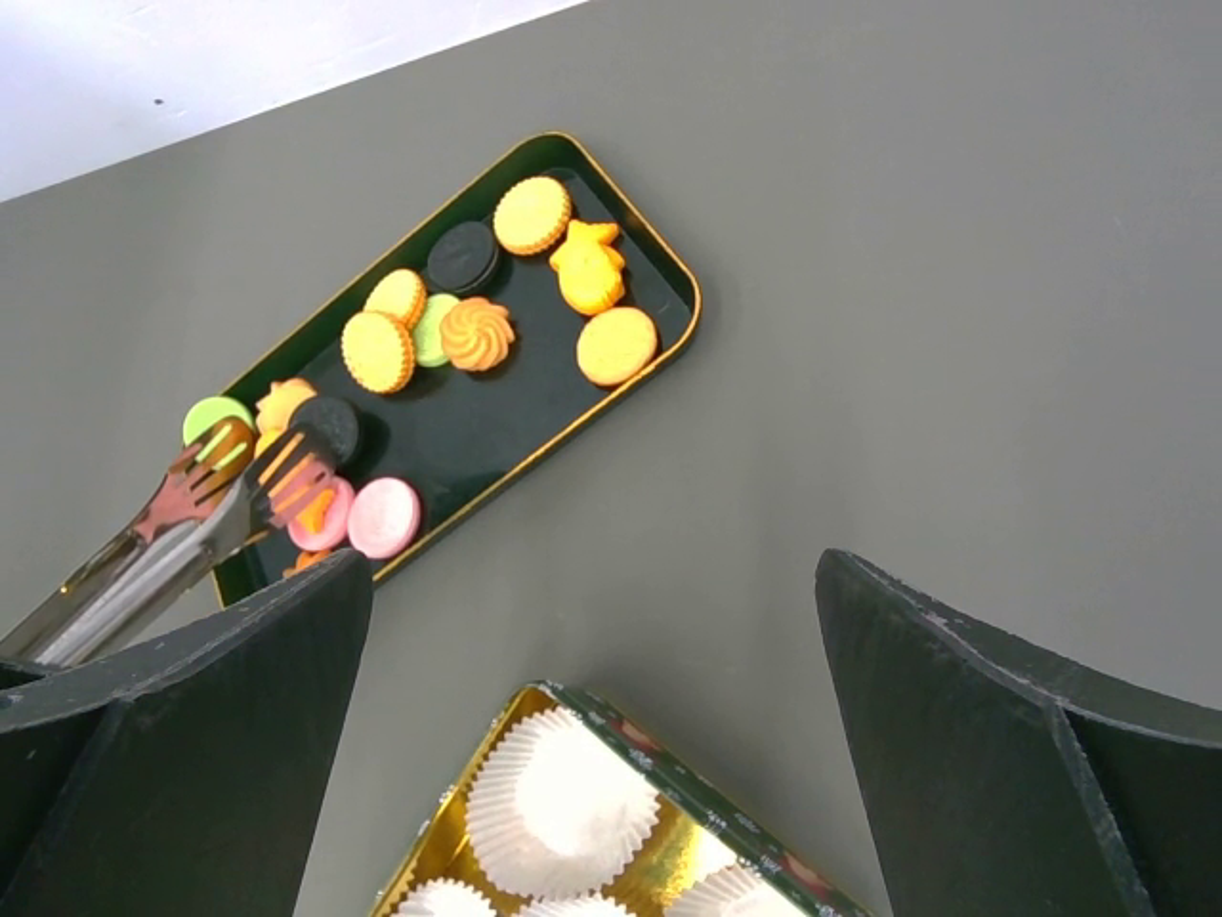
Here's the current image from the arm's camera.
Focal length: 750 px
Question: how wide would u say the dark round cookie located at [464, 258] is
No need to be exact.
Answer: Roughly 5 cm.

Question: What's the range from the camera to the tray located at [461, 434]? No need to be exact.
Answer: Roughly 41 cm.

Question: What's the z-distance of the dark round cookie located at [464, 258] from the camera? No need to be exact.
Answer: Roughly 44 cm.

